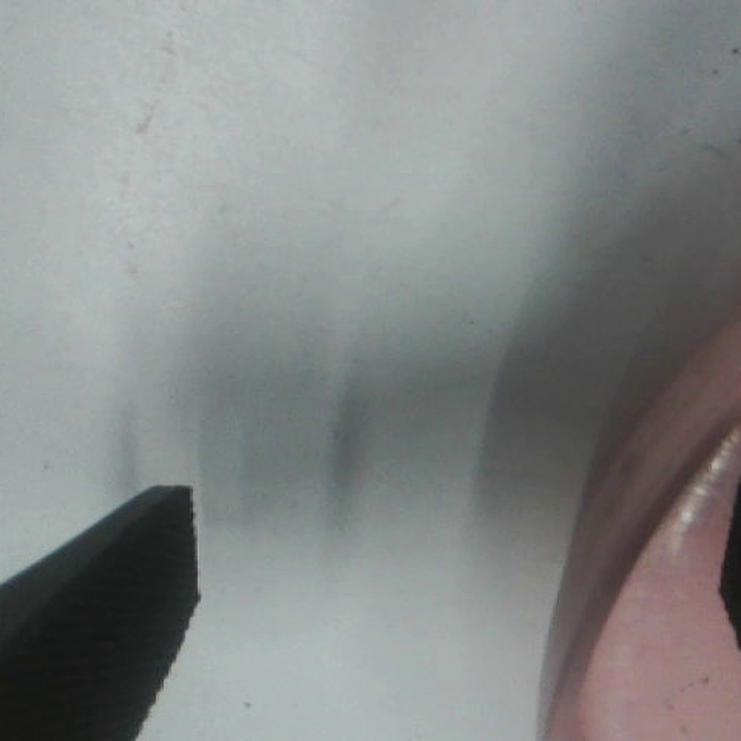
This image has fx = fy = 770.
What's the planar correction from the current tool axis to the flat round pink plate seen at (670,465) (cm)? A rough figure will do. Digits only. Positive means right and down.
[+4, +0]
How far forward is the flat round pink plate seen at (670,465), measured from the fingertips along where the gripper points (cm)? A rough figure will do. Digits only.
2
